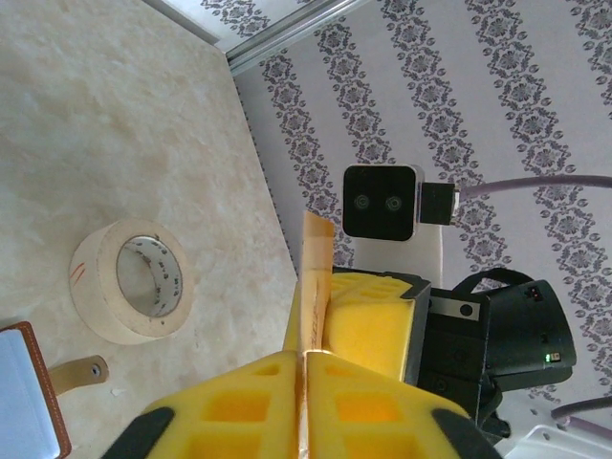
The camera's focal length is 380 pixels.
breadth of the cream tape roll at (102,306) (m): 0.115
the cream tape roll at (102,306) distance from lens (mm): 306
